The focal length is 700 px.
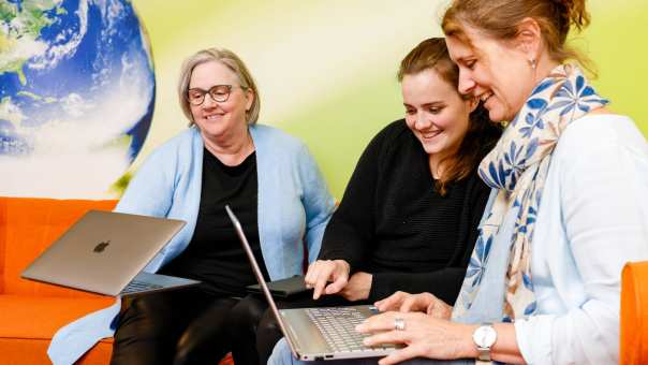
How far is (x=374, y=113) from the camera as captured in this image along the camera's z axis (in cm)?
279

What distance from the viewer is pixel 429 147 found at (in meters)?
1.88

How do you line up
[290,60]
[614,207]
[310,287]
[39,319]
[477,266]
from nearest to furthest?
[614,207]
[477,266]
[310,287]
[39,319]
[290,60]

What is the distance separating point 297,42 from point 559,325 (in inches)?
76.7

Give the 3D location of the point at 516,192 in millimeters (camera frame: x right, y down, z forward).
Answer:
(378, 20, 1370)

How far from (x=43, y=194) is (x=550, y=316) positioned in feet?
8.24

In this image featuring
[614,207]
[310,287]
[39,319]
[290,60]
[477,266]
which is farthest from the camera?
[290,60]

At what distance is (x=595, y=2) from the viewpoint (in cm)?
257

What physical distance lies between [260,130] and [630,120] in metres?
1.51

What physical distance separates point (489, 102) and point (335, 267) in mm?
630

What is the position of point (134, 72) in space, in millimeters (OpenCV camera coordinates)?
(-798, -463, 2941)

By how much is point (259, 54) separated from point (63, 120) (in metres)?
0.90

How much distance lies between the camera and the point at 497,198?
5.05ft

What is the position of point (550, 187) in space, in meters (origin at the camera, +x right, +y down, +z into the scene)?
(0.40, 0.01, 1.22)

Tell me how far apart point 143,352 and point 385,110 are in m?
1.37

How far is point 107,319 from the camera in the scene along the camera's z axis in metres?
2.16

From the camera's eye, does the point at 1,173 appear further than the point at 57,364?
Yes

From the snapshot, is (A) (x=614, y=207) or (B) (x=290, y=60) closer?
(A) (x=614, y=207)

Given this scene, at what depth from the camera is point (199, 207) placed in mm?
2307

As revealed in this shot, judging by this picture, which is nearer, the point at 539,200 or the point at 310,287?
the point at 539,200

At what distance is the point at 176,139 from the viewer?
2.43m

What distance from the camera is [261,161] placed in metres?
2.41

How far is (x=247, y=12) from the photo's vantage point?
2.87 meters
